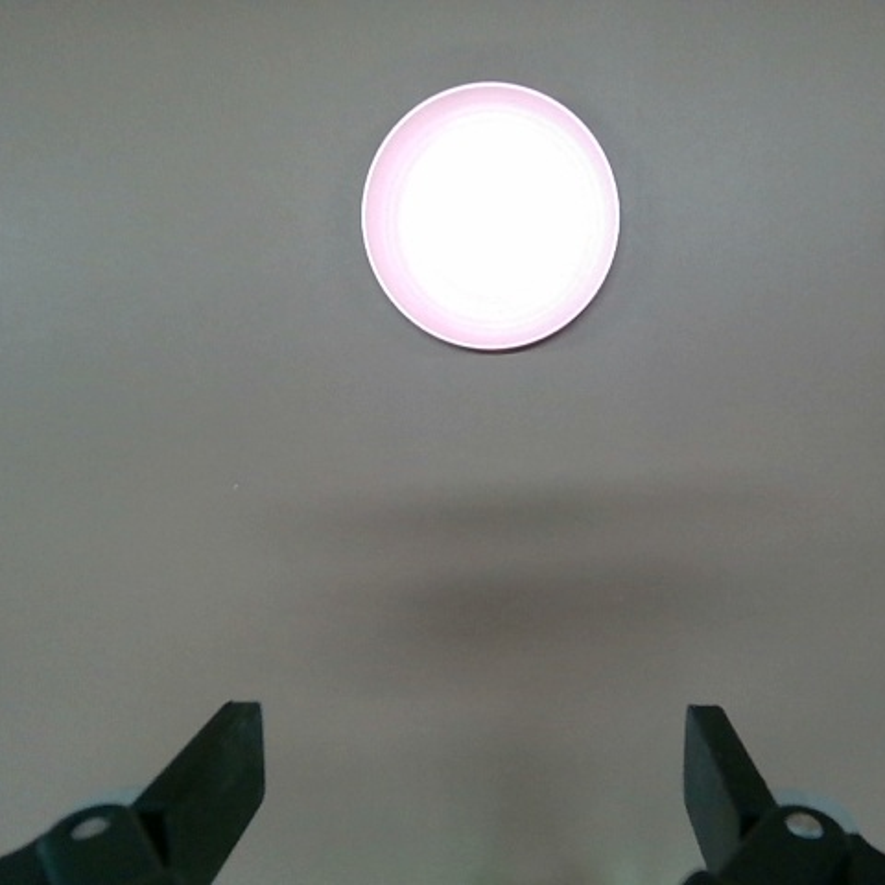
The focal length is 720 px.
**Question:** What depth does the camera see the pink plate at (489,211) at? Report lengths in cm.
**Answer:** 55.7 centimetres.

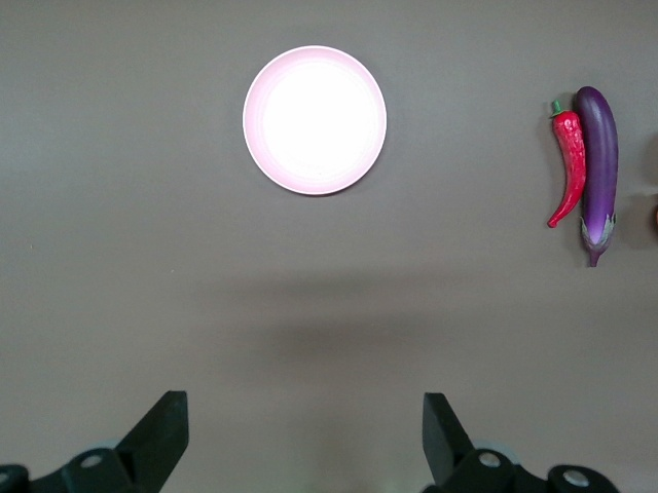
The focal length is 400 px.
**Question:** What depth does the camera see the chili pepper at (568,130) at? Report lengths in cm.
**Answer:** 53.4 centimetres.

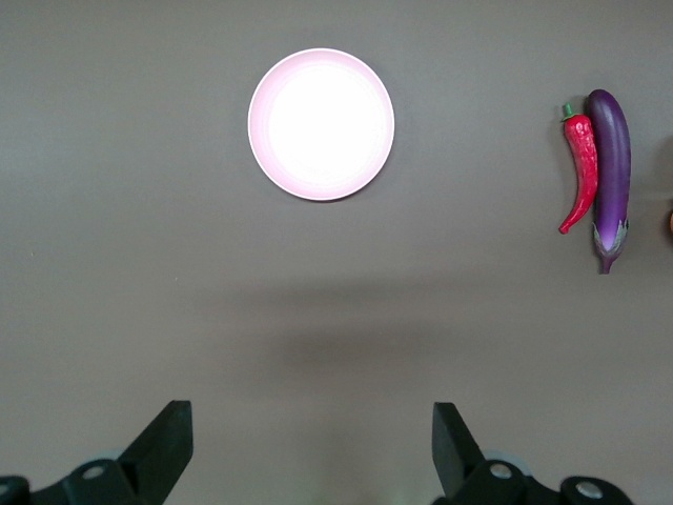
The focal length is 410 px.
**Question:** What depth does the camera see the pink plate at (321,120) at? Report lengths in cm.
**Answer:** 55.7 centimetres.

